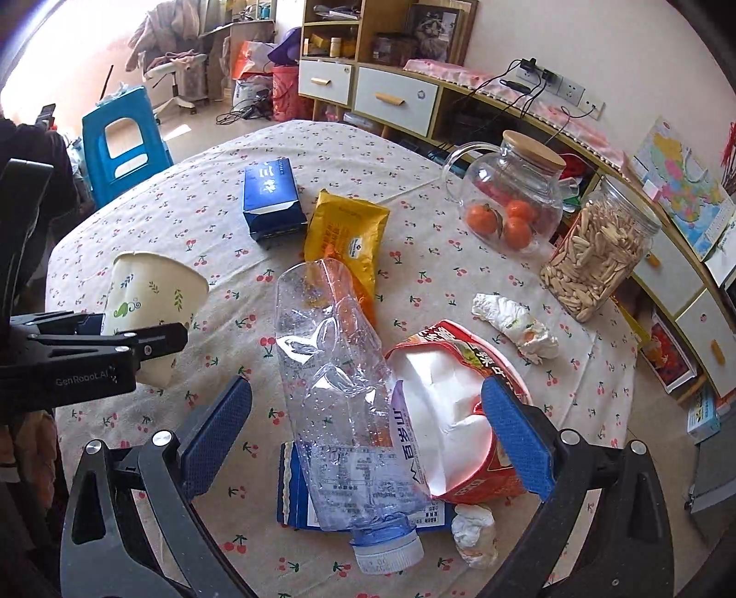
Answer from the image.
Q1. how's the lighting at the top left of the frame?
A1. very bright, overexposed

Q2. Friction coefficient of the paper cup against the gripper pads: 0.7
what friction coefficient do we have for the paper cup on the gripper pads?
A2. The friction coefficient is given as 0.7.

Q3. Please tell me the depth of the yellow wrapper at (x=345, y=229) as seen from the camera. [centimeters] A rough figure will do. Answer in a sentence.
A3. That's 27 cm.

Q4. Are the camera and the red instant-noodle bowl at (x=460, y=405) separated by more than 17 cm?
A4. no

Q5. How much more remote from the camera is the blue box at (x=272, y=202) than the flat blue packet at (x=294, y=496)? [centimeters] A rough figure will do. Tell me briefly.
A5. 11 cm farther.

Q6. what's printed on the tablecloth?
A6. It has a repeating print of small red cherries with green leaves.

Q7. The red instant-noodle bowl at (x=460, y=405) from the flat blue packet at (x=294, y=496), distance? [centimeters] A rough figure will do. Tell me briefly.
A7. Roughly 11 cm in a straight line.

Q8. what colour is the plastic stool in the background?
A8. blue

